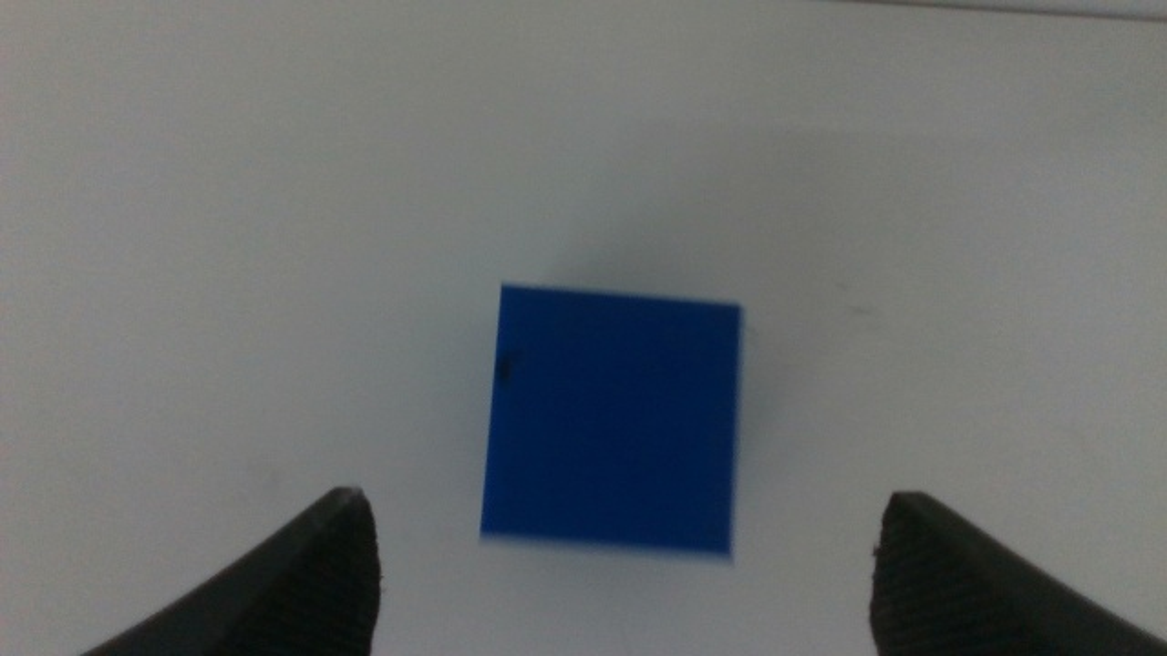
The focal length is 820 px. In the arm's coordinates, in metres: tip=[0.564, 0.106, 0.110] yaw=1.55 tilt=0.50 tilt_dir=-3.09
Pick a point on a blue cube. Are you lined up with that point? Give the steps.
Blue cube: at (613, 407)
Where the gripper would land: (625, 519)
Gap right in the picture: about -0.002 m
Gap up in the picture: about 0.022 m
Picture right, in the arm's axes = (cos(yaw), sin(yaw)) = (cos(1.55), sin(1.55)) = (0.021, 1.000)
Picture up, in the arm's axes = (-sin(yaw), cos(yaw)) = (-1.000, 0.021)
Move = gap right * picture right + gap up * picture up = -0.002 * (0.021, 1.000) + 0.022 * (-1.000, 0.021) = (-0.022, -0.002) m
Target = tip + move = (0.564, 0.106) + (-0.022, -0.002) = (0.542, 0.104) m
Length of the move = sqrt((-0.022)^2 + (-0.002)^2) = 0.022 m
Lined up (within 0.02 m)? 0.022 >= 0.02, so no
